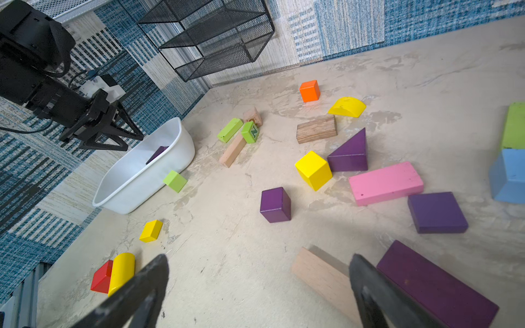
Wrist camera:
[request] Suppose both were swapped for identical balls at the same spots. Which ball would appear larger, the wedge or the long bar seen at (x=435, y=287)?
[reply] the long bar
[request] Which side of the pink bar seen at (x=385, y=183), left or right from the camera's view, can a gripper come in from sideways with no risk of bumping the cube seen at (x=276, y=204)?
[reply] right
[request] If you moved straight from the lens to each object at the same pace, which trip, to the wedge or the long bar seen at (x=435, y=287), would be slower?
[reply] the wedge
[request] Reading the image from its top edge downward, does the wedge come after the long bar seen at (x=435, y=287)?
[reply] no
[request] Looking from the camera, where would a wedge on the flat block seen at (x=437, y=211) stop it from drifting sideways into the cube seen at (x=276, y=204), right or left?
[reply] left
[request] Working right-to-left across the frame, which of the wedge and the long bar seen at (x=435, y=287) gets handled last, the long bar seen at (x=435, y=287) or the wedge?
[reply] the wedge
